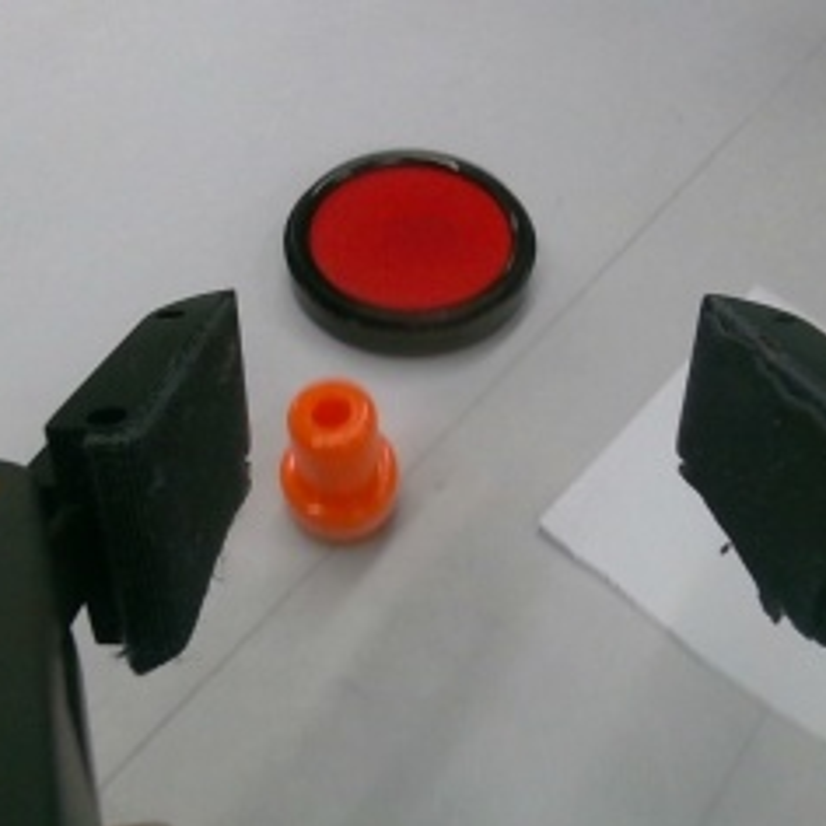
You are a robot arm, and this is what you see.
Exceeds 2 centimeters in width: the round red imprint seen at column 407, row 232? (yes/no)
yes

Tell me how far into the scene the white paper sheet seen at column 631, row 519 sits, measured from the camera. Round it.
About 18 centimeters.

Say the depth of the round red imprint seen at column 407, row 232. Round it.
Estimated at 21 centimeters.

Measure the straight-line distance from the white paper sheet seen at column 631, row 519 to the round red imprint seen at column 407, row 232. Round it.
Somewhere around 10 centimeters.

